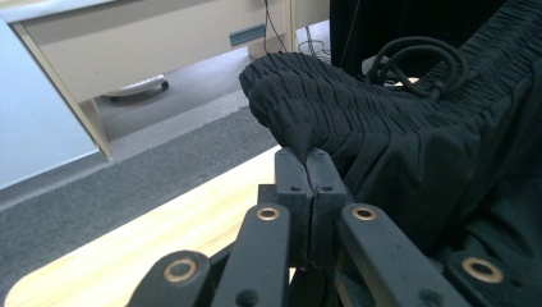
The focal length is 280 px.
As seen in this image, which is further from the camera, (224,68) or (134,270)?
(224,68)

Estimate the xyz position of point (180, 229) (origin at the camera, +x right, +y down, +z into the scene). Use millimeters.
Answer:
(-126, 106, 387)

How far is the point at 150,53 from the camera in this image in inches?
48.41

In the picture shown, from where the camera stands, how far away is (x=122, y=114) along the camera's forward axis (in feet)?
5.339

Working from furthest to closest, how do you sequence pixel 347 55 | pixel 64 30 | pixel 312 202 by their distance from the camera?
1. pixel 347 55
2. pixel 64 30
3. pixel 312 202

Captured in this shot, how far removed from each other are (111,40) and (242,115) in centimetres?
68.2

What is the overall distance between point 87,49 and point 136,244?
1.058 metres

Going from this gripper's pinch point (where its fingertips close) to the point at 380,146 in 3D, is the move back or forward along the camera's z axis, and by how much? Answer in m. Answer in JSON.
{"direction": "forward", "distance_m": 0.042}

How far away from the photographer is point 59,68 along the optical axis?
108.8 cm

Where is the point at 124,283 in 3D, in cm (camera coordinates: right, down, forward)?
(-18.1, 16.0, 33.9)

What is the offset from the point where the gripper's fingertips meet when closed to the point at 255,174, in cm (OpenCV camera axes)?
(-3.6, 2.6, 33.5)

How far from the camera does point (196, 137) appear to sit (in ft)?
4.681

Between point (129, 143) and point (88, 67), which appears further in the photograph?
point (129, 143)

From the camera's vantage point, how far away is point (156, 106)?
165.6 cm

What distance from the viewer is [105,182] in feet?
4.138

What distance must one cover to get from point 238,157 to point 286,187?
1225 mm

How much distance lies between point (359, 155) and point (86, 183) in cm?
143.7

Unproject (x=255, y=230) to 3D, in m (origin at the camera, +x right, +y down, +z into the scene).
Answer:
(-0.004, 0.018, 0.065)

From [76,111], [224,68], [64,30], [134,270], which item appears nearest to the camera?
[134,270]

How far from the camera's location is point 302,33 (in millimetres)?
2080

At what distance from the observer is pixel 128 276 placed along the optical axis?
1.131 ft

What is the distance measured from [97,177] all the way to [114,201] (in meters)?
0.199

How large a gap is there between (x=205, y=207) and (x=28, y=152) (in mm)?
1228

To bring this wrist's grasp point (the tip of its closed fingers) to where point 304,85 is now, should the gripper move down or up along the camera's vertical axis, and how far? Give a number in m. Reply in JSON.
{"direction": "up", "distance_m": 0.044}

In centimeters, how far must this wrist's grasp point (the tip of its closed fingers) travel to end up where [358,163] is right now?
5.5

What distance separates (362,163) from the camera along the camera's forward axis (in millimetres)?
153

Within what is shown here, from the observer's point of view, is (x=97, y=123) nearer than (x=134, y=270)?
No
